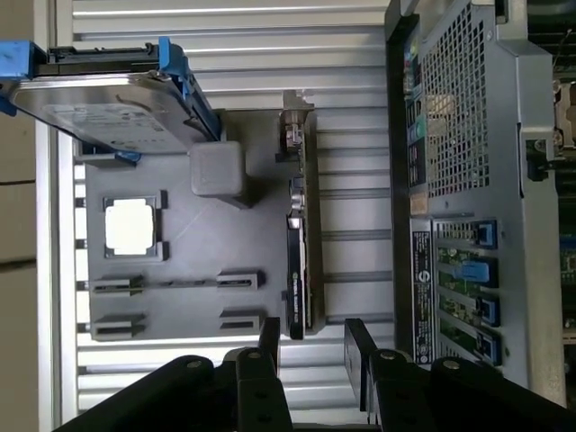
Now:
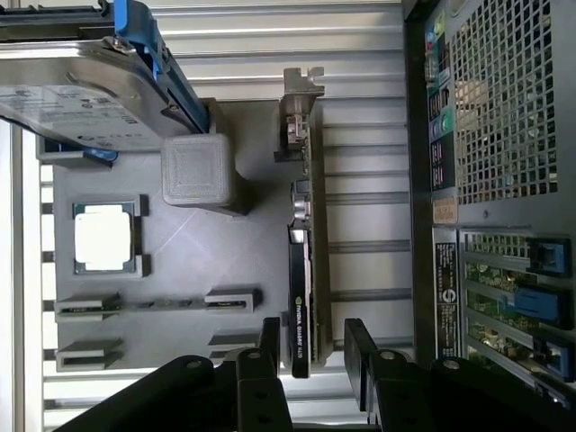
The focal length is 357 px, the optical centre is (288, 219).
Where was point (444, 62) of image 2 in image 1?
[417, 78]
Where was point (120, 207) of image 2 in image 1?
[143, 201]
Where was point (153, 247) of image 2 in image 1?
[171, 235]
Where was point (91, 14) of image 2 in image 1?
[140, 54]
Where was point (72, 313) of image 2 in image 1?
[104, 290]
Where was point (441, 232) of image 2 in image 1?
[417, 222]
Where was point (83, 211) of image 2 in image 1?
[112, 205]
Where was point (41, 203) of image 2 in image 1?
[75, 198]
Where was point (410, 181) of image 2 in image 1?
[391, 178]
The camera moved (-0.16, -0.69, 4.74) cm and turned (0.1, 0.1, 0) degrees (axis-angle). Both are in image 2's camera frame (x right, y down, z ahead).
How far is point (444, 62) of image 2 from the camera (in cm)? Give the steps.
In image 1: (417, 78)
Lens distortion: small
Without the rotation = (417, 78) rotated by (-0.1, -0.1, 0) degrees = (416, 79)
Disparity in x = 416 − 444 = -28 px
Pixels from centre = 416 − 288 = 128 px
Depth = (focal length × move right − pixels from centre × move ahead) ÷ disparity = (357 × (-0.16) − 128 × 4.74) ÷ (-28) = (-57.12 − 606.72) ÷ (-28) = -663.84 ÷ (-28) = 23.7 cm
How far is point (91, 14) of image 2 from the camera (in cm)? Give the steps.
In image 1: (140, 54)
Lens distortion: small
Without the rotation = (140, 54) rotated by (-0.1, -0.1, 0) degrees = (139, 55)
Disparity in x = 139 − 91 = 48 px
Pixels from centre = 139 − 288 = -149 px
Depth = (focal length × move right − pixels from centre × move ahead) ÷ disparity = (357 × (-0.16) − (-149) × 4.74) ÷ 48 = (-57.12 − (-706.26)) ÷ 48 = 649.14 ÷ 48 = 13.5 cm
